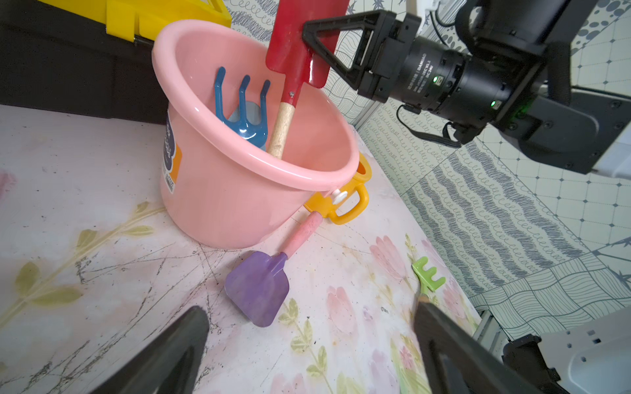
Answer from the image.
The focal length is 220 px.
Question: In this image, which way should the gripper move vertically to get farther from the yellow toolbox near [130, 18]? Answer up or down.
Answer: down

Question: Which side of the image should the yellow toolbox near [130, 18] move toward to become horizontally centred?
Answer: right

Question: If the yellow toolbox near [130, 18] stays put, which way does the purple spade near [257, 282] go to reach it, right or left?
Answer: left

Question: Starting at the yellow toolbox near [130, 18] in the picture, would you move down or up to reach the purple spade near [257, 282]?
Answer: down

